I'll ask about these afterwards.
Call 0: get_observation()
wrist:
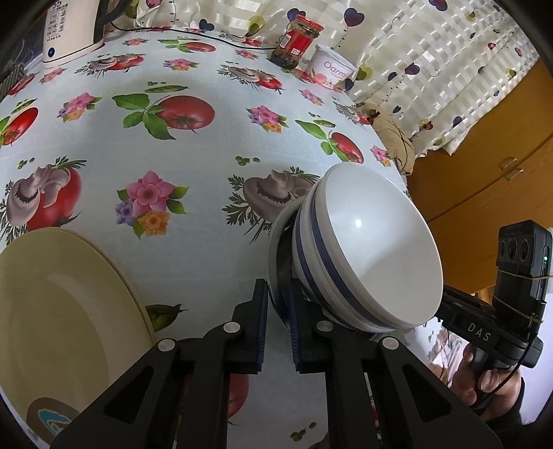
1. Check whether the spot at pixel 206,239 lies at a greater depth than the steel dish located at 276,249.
yes
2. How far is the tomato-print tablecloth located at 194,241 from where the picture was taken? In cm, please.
14.7 centimeters
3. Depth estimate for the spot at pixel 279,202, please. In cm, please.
19.8 centimeters
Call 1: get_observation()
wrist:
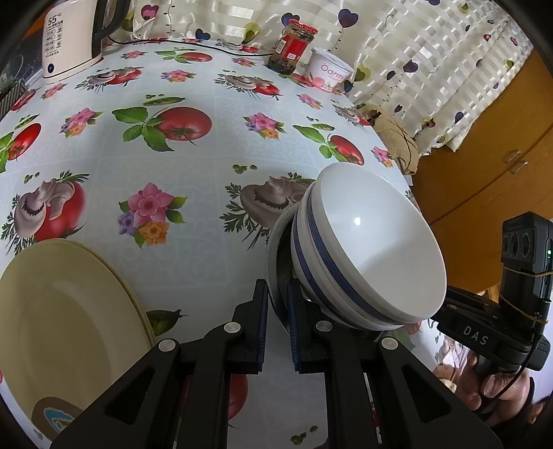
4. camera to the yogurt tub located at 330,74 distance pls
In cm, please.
37.6 centimeters
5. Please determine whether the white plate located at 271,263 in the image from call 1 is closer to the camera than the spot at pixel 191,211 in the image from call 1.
yes
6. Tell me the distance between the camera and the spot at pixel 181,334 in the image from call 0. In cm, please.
11.8 centimeters
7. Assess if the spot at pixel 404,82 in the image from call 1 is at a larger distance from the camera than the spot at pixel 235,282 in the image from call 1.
yes
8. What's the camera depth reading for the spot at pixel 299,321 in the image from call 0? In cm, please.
8.2 centimeters
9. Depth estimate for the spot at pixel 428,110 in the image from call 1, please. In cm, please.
61.9 centimeters
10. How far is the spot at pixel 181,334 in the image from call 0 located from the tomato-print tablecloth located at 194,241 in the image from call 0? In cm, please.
6.7 centimeters
